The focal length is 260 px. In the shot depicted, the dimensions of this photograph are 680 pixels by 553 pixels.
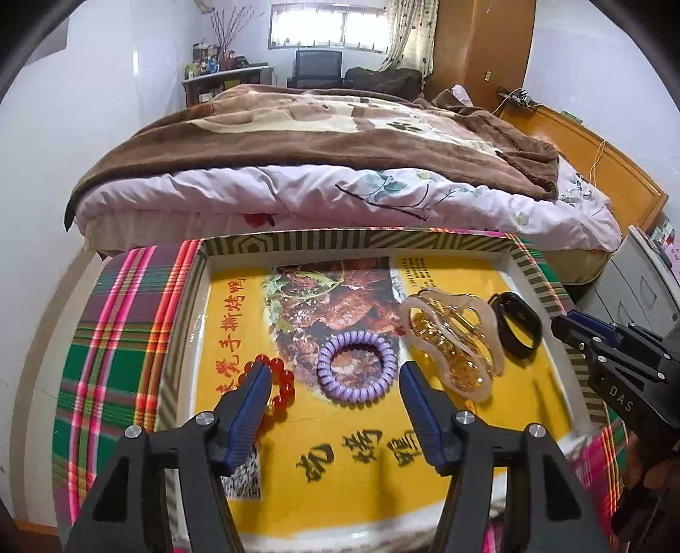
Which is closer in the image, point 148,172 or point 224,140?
point 148,172

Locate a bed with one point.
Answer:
[340, 170]

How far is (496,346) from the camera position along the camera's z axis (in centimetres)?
14.9

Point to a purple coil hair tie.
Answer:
[357, 366]

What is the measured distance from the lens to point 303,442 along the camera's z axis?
0.142 meters

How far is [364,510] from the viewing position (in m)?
0.116

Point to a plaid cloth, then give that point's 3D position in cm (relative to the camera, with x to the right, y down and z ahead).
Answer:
(115, 340), at (-19.8, 3.9, 16.9)

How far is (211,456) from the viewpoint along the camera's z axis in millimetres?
61

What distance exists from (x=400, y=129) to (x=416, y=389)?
97.7cm

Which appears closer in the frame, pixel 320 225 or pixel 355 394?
pixel 355 394

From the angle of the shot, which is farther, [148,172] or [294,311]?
[148,172]

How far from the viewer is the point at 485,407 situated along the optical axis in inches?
6.30

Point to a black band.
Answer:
(517,326)

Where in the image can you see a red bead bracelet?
[279,379]

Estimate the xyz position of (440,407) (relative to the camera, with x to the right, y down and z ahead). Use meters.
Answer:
(0.037, 0.039, 0.082)

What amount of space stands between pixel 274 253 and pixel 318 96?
139.3cm

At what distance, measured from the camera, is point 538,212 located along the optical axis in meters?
0.537

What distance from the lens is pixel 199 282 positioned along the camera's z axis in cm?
19.5

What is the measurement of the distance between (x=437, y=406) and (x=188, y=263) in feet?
0.824

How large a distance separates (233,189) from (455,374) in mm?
483

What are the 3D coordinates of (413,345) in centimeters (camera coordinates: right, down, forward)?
(5.8, 3.6, 19.0)

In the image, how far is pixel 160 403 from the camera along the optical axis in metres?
0.115

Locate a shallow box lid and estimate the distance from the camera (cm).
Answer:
(361,240), 23.2 cm
